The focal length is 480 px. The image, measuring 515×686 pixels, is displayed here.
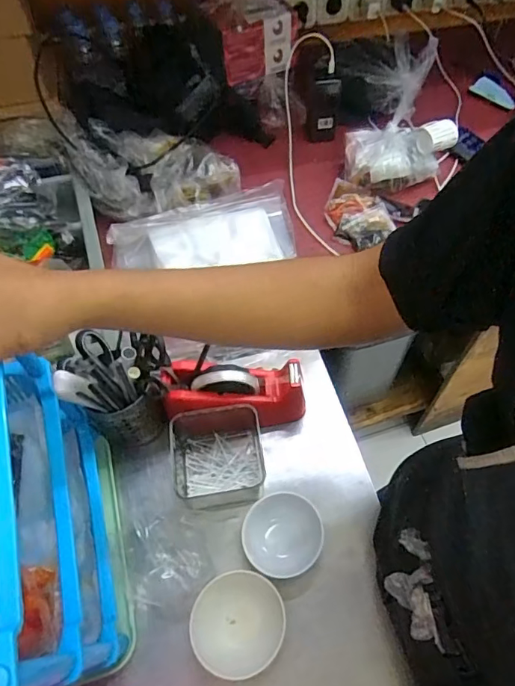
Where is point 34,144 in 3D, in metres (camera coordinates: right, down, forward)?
(-0.370, -0.330, 0.847)

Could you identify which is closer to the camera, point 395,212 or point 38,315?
point 38,315

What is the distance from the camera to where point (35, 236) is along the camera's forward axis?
710mm

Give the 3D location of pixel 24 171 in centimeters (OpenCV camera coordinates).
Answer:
(-34.7, -25.6, 76.2)

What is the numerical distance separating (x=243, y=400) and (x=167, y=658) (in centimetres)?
32.3

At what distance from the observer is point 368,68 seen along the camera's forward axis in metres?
0.96

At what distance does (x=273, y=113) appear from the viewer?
1.02 m

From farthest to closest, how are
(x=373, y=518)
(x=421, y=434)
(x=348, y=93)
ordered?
(x=421, y=434), (x=348, y=93), (x=373, y=518)

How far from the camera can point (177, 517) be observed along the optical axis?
626mm

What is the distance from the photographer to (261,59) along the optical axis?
1009mm

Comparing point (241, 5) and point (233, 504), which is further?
point (241, 5)

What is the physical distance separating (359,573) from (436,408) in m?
0.77

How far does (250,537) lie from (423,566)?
0.23 meters

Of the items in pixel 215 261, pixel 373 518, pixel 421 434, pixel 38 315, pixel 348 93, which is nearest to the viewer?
pixel 38 315

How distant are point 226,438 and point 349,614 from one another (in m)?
0.28

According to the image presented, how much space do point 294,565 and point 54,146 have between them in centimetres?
75.7

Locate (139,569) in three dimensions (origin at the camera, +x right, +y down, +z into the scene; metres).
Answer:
(-0.143, 0.281, 0.594)

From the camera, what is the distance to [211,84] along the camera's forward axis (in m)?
0.89

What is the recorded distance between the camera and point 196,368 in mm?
650

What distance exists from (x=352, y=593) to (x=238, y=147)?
81.3 centimetres

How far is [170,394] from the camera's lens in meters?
0.63

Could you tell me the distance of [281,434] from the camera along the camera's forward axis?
2.341 feet
